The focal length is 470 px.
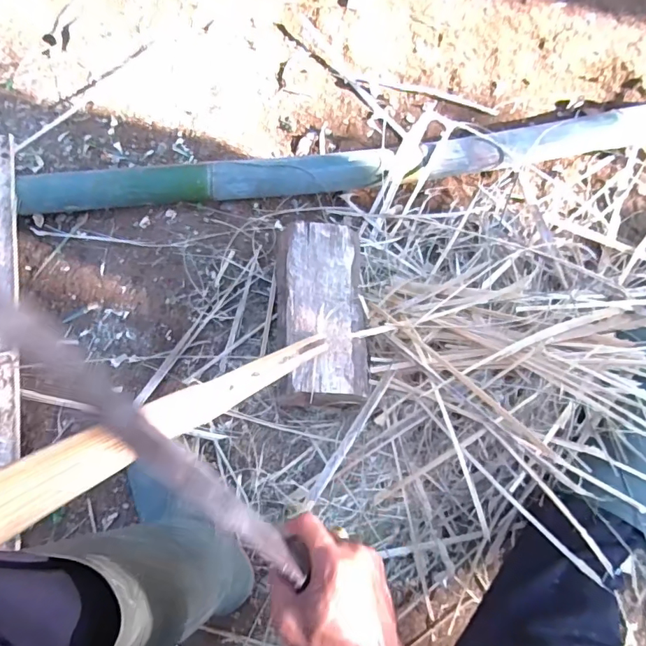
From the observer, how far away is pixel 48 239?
0.87 metres

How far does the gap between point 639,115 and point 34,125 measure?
1.24 meters

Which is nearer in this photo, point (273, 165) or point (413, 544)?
point (413, 544)

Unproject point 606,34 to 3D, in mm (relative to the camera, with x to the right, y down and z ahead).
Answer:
(639, -650, 1064)

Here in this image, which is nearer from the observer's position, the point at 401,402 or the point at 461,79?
the point at 401,402

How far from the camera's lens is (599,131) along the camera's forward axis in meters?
0.94

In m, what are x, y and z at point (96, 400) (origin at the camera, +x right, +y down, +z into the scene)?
(-0.110, 0.038, 0.230)

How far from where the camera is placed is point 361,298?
28.64 inches

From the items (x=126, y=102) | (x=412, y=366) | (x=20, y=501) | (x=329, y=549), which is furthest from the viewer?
(x=126, y=102)

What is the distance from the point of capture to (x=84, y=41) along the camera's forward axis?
3.478ft

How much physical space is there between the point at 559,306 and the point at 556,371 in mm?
122

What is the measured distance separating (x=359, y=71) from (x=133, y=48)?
19.80 inches

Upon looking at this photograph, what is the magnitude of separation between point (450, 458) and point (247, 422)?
0.31 meters

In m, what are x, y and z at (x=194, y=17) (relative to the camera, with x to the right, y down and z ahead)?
(-0.289, -0.688, 1.065)

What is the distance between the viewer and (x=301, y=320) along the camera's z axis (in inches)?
26.54

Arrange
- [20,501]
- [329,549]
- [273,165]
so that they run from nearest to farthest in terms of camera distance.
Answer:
[20,501] → [329,549] → [273,165]

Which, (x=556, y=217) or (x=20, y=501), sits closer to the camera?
(x=20, y=501)

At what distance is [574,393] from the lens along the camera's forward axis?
2.056 feet

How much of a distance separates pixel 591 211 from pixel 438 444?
538 mm

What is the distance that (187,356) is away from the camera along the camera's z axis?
785 mm

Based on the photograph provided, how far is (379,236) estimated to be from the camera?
2.737 feet

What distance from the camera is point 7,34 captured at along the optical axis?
107.2cm

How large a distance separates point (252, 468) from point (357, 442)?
0.542 ft
